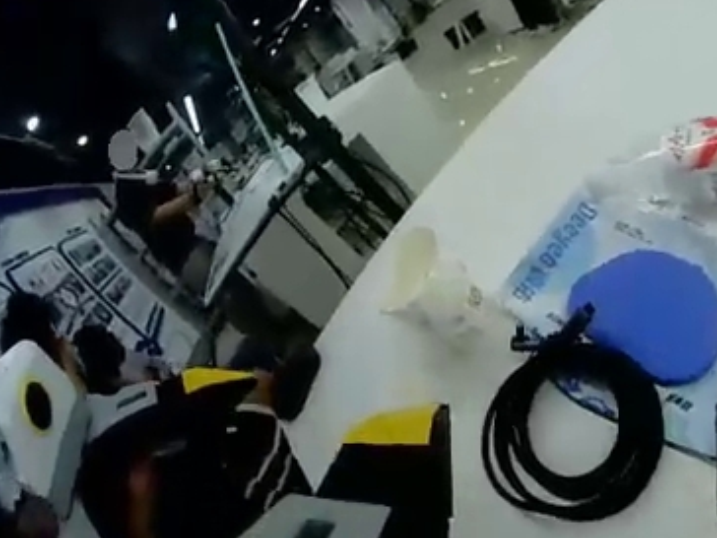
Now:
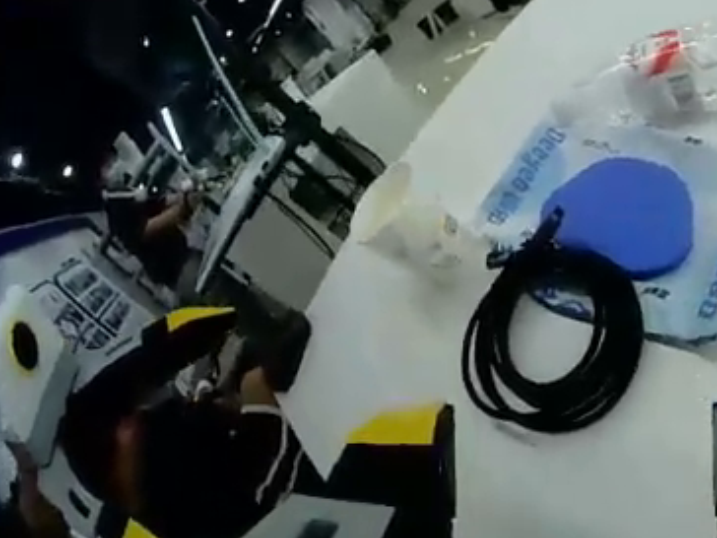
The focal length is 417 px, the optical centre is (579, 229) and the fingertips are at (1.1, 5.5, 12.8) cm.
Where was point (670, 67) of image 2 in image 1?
[714, 162]
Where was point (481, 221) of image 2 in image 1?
[506, 295]
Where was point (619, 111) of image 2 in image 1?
[654, 195]
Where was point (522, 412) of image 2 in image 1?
[541, 499]
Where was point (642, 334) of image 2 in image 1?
[662, 440]
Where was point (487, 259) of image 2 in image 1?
[512, 340]
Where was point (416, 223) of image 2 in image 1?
[441, 297]
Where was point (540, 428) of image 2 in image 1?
[558, 515]
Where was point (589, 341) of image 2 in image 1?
[612, 442]
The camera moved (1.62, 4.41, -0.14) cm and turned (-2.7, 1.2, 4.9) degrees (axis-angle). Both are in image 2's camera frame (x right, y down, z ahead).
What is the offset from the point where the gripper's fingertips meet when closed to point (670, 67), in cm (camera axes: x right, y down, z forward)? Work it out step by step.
Match in image 1: (714, 162)
Lens distortion: too large to triangulate
Depth: about 25.2 cm
Right of the camera: about 5.9 cm
Down from the camera: about -10.5 cm
From the fingertips = (right, down, depth) - fingertips = (5.9, -10.5, 25.2) - (1.1, 5.5, 12.8) = (4.8, -16.0, 12.4) cm
Would closing now pinch that exact spot? no
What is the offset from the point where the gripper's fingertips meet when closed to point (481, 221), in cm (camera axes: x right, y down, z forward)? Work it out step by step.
Match in image 1: (506, 295)
Lens distortion: small
With the camera's turn undone = (506, 295) rotated by (2.7, -1.2, -4.9) degrees = (503, 282)
Disparity in y = 282 - 221 = 61 px
Pixels from centre = 282 - 229 = 53 px
Depth = (focal length * move down - pixels from centre * move ahead) / disparity = (417 * 4.41 - 53 * (-0.14)) / 61 = (1838.97 - (-7.42)) / 61 = 1846.39 / 61 = 30.3 cm
Right of the camera: about -7.3 cm
Down from the camera: about -0.6 cm
From the fingertips = (right, down, depth) - fingertips = (-7.3, -0.6, 30.3) - (1.1, 5.5, 12.8) = (-8.4, -6.1, 17.5) cm
Would closing now pinch that exact spot? no
